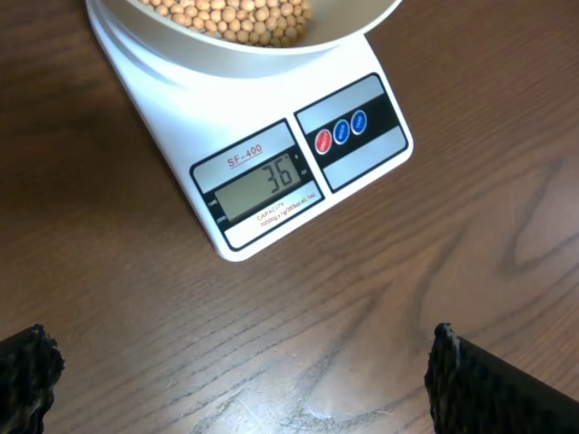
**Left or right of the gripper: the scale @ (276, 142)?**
Right, as far as I can tell.

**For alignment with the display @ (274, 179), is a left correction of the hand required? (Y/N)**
N

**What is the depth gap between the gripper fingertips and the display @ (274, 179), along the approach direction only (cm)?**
I'd say 14.7 centimetres.

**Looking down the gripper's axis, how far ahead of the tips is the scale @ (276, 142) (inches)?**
6.2 inches.

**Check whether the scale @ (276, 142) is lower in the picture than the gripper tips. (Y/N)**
N.

